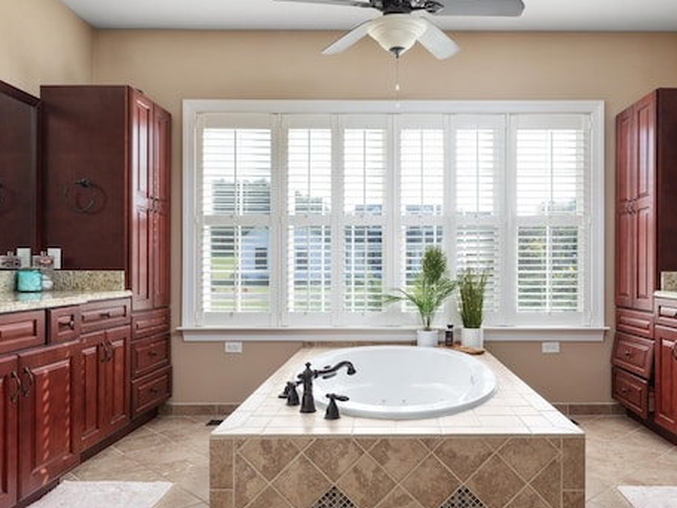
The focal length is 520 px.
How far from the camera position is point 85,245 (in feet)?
11.8

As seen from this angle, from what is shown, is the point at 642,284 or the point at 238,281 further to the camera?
the point at 238,281

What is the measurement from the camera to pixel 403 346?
3.55 metres

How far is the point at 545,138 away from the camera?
3.93 metres

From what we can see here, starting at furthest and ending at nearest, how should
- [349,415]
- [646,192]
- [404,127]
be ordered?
[404,127] > [646,192] > [349,415]

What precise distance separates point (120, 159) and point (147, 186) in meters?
0.31

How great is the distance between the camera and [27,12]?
3.54 m

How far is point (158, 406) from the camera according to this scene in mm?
4040

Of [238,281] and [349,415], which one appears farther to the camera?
[238,281]

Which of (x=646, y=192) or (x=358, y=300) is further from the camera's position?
(x=358, y=300)

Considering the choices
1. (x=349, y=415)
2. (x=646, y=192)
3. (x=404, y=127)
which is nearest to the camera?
(x=349, y=415)

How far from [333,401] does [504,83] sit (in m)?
2.97

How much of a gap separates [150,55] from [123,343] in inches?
87.6

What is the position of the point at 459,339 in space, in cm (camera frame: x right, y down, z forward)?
(91, 64, 386)

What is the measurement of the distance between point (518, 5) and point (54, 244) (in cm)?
317

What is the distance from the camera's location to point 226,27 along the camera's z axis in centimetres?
411

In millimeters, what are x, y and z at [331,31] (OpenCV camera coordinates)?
(-41, -1712, 4069)

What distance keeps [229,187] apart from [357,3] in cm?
200

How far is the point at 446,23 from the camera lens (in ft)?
12.6

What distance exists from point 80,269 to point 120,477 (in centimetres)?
138

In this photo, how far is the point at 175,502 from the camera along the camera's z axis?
2.66m

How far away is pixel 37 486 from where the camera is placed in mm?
2640

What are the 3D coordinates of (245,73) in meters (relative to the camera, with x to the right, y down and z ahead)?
(-0.71, -1.40, 4.15)
